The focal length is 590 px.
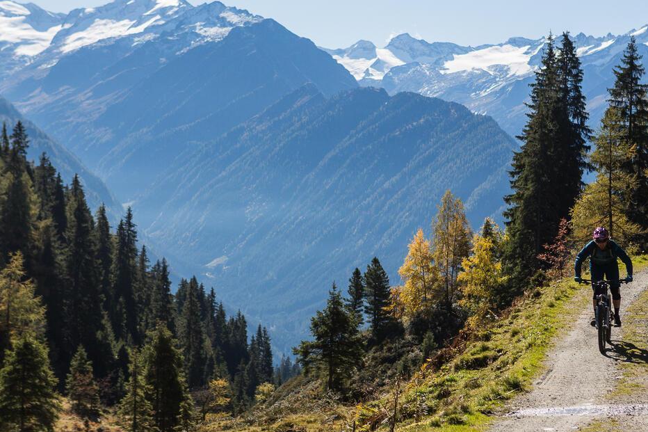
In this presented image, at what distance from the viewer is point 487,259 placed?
5173 centimetres

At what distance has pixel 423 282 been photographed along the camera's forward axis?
64996 millimetres

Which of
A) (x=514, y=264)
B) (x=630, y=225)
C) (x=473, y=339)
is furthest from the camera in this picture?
(x=514, y=264)

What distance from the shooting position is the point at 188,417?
51.6 m

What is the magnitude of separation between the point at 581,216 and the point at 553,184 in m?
11.0

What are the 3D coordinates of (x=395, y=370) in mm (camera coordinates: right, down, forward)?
(6923, 14570, 55608)

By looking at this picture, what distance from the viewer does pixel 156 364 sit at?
53.5 meters

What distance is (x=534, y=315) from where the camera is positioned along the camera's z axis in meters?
20.0

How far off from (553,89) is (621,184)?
1691cm

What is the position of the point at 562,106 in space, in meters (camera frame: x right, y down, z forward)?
(20.01, -9.20, 47.60)

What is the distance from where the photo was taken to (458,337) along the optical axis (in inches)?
869

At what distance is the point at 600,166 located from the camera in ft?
117

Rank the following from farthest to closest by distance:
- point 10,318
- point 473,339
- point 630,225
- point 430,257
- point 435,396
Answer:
1. point 10,318
2. point 430,257
3. point 630,225
4. point 473,339
5. point 435,396

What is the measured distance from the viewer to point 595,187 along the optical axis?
119 ft

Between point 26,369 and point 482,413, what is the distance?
150 feet

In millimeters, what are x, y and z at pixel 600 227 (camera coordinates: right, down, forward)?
(7131, 309, 14606)

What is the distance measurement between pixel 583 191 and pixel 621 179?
801cm

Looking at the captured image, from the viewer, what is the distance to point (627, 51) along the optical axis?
146ft

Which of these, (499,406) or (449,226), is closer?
(499,406)

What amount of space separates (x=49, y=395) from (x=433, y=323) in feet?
124

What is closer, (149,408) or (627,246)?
(627,246)

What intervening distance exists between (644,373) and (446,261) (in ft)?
172
